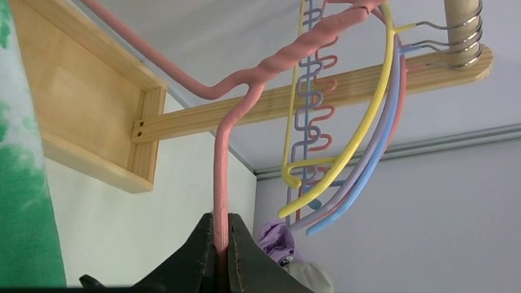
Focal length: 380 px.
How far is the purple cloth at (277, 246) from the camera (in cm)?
89.3
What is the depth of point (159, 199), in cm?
78.3
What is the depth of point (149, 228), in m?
0.746
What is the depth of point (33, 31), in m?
0.583
